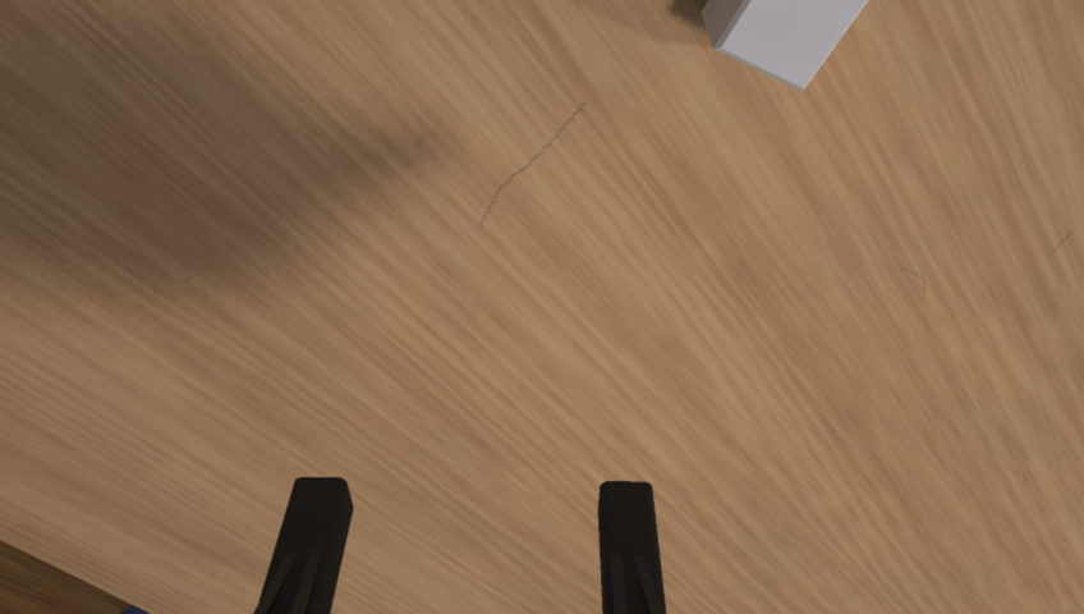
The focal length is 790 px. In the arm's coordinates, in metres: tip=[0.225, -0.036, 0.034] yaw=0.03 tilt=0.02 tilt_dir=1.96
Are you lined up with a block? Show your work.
Block: at (780, 33)
Going straight down, the gripper lands at: (512, 135)
Error right in the image ≈ 0.056 m
Error up in the image ≈ 0.034 m
Image right, in the arm's axes = (cos(yaw), sin(yaw)) = (cos(0.03), sin(0.03)) = (1.000, 0.030)
Image up, in the arm's axes = (-sin(yaw), cos(yaw)) = (-0.030, 1.000)
Move = error right × image right + error up × image up = 0.056 × (1.000, 0.030) + 0.034 × (-0.030, 1.000) = (0.055, 0.036) m
Target = tip + move = (0.225, -0.036) + (0.055, 0.036) = (0.280, 0.000) m
Length of the move = √(0.055² + 0.036²) = 0.066 m
Lined up (within 0.02 m)? 0.066 ≥ 0.02, so no
